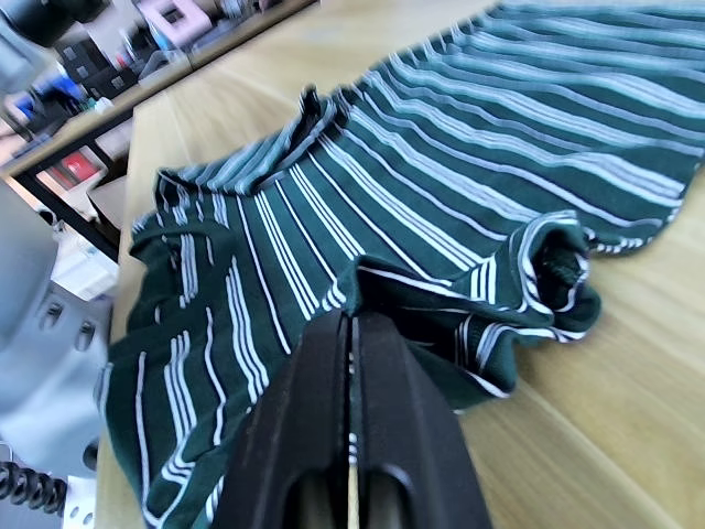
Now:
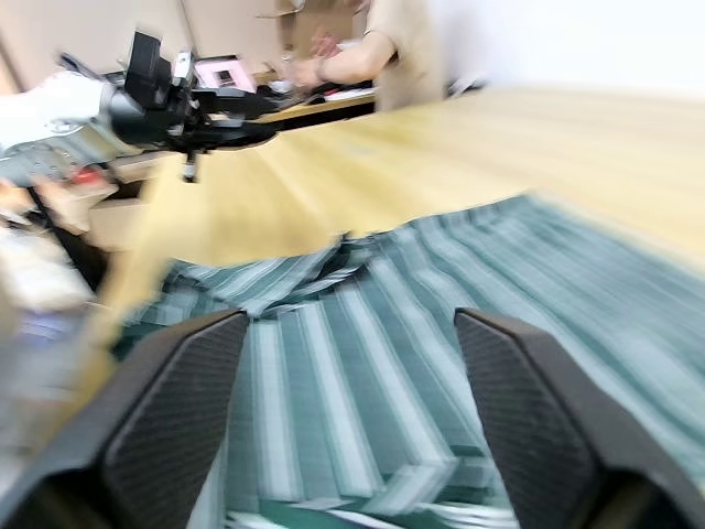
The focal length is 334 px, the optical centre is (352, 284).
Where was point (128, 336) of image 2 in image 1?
[141, 241]
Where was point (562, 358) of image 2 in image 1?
on the gripper
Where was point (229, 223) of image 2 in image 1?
[206, 138]
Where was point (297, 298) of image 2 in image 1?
[275, 169]
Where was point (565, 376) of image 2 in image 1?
on the gripper
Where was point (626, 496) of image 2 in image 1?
on the gripper
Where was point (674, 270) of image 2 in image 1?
out of view
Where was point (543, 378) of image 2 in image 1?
on the gripper
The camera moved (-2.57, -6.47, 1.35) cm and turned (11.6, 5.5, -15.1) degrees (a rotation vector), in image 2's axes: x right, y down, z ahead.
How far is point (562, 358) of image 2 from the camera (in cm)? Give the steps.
Match in image 1: it moves with the camera, so can't triangulate
Estimated depth ≈ 6.5 cm
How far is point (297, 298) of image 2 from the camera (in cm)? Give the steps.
Match in image 1: (275, 169)
Lens distortion: small
Corrected for the turn = (275, 169) rotated by (-11.6, -5.5, 15.1) degrees = (269, 219)
Disparity in y = 219 - 298 = -79 px
Pixels from centre = 219 - 284 = -65 px
Depth = (focal length · move down - pixels from centre · move ahead) / disparity = (334 · (-6.47) - (-65) · 1.35) / (-79) = (-2160.98 - (-87.75)) / (-79) = -2073.23 / (-79) = 26.2 cm
